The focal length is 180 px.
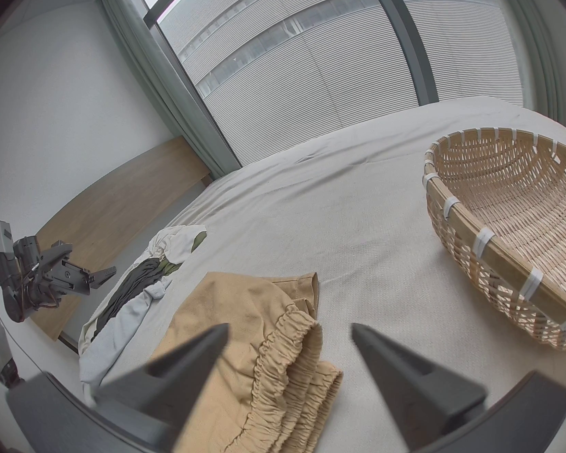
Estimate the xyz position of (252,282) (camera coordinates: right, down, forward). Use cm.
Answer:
(-3.1, 5.7, 17.4)

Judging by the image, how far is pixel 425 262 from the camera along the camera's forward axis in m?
0.15

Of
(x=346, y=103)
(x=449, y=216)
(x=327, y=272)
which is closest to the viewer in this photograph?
(x=449, y=216)

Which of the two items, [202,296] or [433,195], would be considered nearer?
[433,195]

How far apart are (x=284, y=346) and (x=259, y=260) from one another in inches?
7.71

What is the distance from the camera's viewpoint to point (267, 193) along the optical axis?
519 millimetres

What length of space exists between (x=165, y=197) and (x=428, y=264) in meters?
1.30

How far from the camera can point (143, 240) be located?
89.2 centimetres

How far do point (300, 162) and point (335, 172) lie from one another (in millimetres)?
246

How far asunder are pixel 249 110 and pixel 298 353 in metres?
1.38

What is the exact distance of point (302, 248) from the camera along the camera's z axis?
10.36 inches

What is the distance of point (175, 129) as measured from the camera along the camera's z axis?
1.18 m

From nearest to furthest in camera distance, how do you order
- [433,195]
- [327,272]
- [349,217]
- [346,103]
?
[433,195], [327,272], [349,217], [346,103]

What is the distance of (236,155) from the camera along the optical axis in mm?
1355

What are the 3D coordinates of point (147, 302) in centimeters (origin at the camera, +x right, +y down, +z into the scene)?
(-34.1, 18.6, 35.8)

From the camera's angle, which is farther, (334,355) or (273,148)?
(273,148)

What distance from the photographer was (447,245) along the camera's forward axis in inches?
4.34

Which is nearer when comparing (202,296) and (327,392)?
(327,392)

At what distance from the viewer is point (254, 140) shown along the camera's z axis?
4.068 ft

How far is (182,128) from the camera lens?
1138mm

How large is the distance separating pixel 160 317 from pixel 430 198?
18.84 inches

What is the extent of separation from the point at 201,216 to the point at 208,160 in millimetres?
803

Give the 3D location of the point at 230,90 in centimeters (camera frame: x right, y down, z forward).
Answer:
(-37.2, -95.6, 105.2)
